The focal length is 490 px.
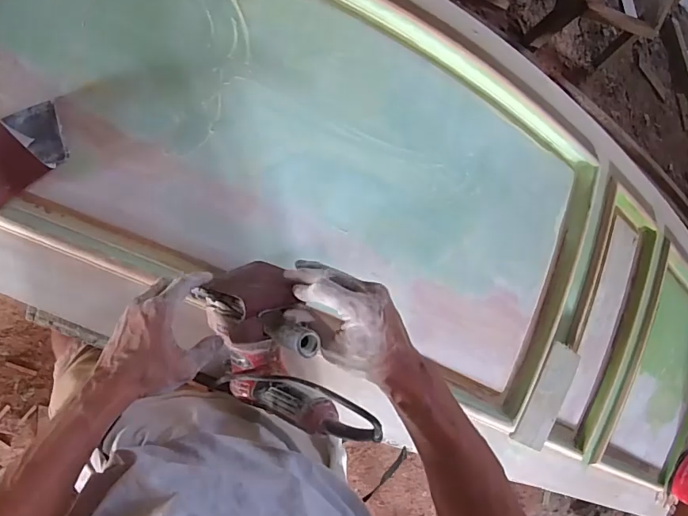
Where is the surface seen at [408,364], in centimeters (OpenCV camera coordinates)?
(6.8, 10.7, 49.4)

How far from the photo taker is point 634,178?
999 millimetres

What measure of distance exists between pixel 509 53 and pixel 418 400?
0.698m

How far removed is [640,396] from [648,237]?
16.39 inches

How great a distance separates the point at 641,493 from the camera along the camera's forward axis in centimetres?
111.3

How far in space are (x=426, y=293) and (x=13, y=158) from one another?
0.645 m

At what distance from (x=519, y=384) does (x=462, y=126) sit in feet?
1.599

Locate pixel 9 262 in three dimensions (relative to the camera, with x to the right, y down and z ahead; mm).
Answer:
(-440, -5, 539)

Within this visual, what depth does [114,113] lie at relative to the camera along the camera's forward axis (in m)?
0.601

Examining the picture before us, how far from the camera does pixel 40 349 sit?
1210 millimetres

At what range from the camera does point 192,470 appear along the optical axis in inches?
15.04

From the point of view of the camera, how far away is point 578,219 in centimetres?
92.8

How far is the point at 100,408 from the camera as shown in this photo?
0.393 m

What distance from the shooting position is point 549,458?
3.031ft

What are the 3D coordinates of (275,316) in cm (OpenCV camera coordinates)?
(-7.4, 6.3, 52.1)

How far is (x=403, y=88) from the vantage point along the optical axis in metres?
0.776

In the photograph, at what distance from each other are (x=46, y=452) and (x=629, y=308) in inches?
45.88
